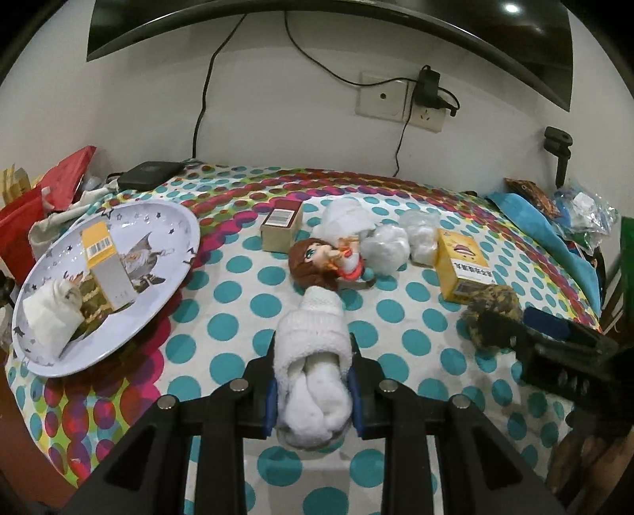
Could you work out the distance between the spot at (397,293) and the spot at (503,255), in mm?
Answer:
219 millimeters.
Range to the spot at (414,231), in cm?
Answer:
23 centimeters.
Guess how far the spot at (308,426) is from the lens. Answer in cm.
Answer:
8 centimeters.
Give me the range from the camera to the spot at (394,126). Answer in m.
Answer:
0.37 meters.
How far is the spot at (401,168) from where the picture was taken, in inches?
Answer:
17 inches.
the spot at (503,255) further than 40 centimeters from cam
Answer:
No.
